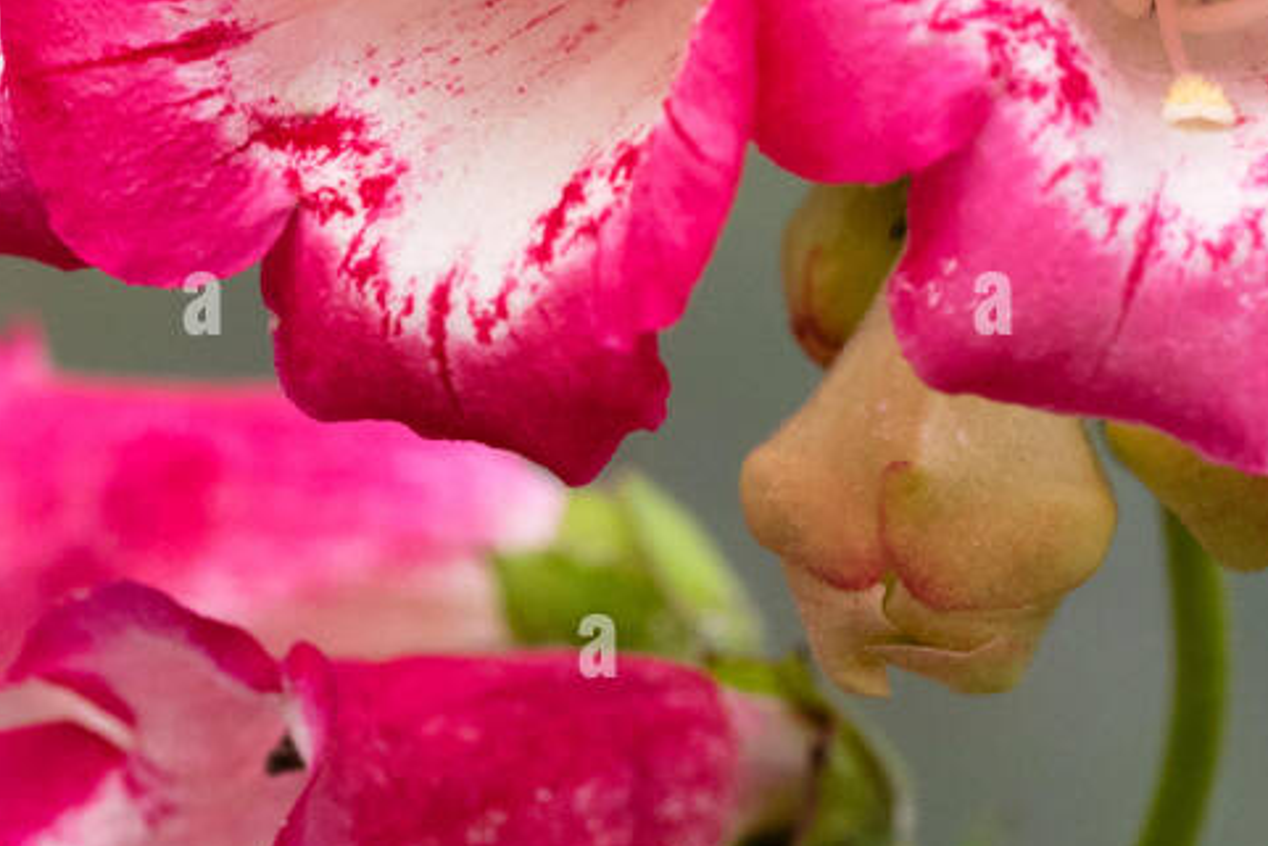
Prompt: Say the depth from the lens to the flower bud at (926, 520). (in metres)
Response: 0.186 m

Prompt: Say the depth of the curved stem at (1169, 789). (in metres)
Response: 0.208 m

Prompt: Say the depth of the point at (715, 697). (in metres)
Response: 0.216 m

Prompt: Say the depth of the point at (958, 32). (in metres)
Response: 0.169 m

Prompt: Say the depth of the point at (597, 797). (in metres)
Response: 0.209 m

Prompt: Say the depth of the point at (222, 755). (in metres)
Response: 0.206 m

